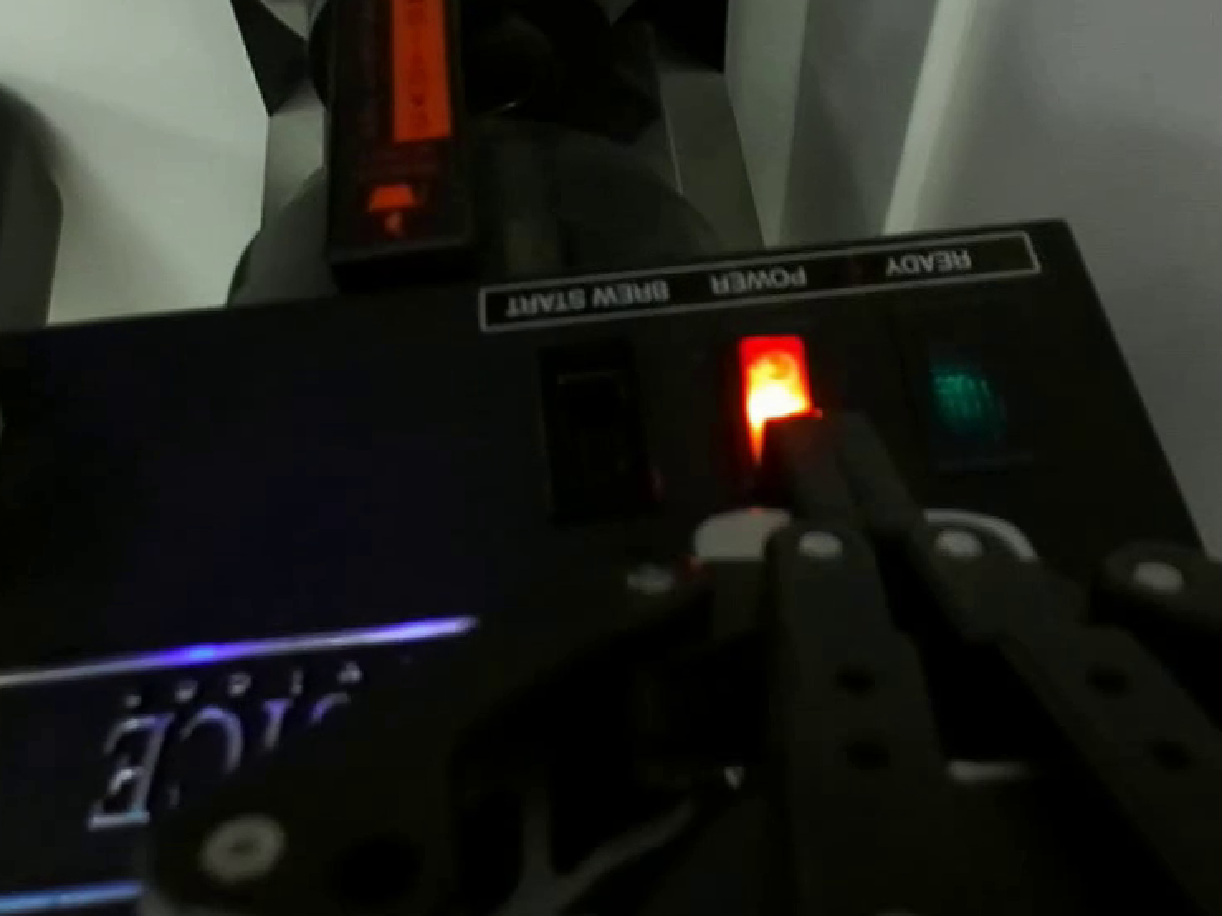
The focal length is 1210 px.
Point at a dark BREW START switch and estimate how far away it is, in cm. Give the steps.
Location: (599, 430)
Endpoints: (546, 437), (643, 426)
Size in the image = sqrt((643 - 546)^2 + (437 - 426)^2) = 98 px
Physical size ≈ 1.5 cm
Distance from the camera = focal length * physical size / size in the image = 1210 * 1.5 / 98 = 18.5 cm
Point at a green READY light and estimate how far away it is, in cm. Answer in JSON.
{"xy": [968, 400], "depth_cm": 18.6}
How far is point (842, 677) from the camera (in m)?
0.10
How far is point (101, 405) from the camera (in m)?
0.19
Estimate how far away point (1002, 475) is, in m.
0.18
